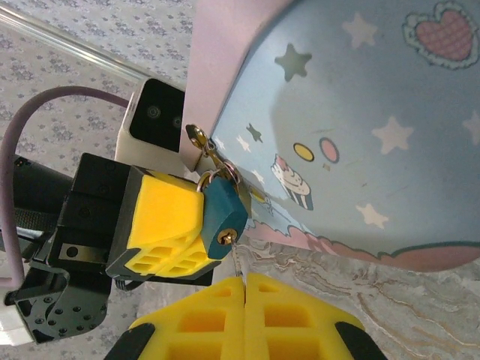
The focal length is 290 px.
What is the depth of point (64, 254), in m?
0.165
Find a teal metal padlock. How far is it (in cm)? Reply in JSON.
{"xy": [226, 215], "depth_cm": 10.8}
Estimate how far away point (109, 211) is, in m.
0.176
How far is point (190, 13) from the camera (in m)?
0.625
